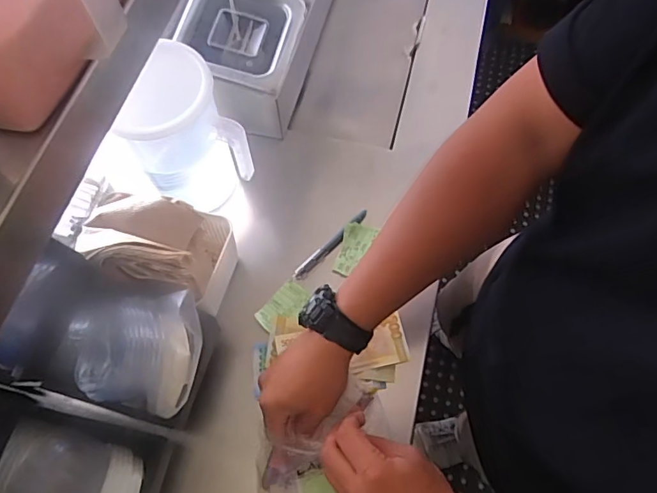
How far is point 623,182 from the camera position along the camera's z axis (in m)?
0.32

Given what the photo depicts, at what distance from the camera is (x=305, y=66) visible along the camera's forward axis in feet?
3.48

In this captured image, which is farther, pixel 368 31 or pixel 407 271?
pixel 368 31

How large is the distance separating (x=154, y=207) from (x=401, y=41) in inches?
28.17

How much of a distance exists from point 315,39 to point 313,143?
0.38 meters

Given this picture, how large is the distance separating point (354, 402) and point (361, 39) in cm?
80.8

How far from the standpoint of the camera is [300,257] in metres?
0.80

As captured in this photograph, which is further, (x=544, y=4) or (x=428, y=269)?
(x=544, y=4)

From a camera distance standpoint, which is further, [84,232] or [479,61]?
[479,61]

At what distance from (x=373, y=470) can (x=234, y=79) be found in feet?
1.69

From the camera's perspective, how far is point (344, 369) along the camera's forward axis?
19.46 inches

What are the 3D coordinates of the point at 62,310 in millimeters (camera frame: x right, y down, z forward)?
(-254, 61, 475)

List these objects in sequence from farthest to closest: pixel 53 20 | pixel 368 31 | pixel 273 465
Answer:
pixel 368 31 → pixel 273 465 → pixel 53 20

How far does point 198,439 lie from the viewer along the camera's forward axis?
643 millimetres

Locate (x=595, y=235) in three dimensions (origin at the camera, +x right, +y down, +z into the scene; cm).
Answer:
(18.6, -0.8, 34.7)

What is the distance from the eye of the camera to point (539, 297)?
0.43 meters

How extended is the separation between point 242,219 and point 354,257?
0.20 meters

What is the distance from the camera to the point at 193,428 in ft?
2.13

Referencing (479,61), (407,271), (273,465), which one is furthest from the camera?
(479,61)

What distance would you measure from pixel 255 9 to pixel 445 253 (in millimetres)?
488

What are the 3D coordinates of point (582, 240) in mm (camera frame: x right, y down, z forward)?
(186, -4, 363)

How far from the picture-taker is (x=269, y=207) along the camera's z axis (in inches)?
30.21

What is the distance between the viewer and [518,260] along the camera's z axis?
1.603ft
